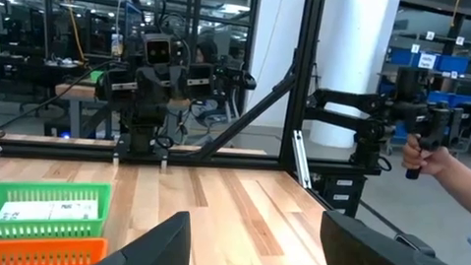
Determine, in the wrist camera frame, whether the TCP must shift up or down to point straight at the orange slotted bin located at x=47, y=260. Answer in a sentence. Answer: To point right at the orange slotted bin, the image-frame shift for the gripper is down.
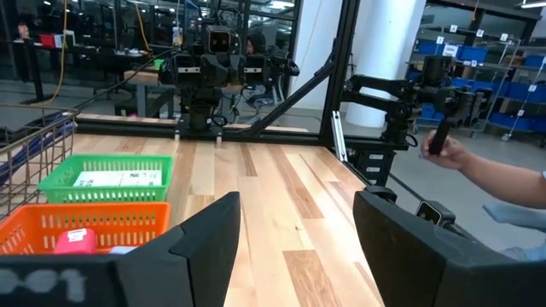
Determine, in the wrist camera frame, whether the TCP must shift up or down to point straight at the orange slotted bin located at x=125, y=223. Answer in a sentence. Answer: To point right at the orange slotted bin, the image-frame shift for the gripper is down.
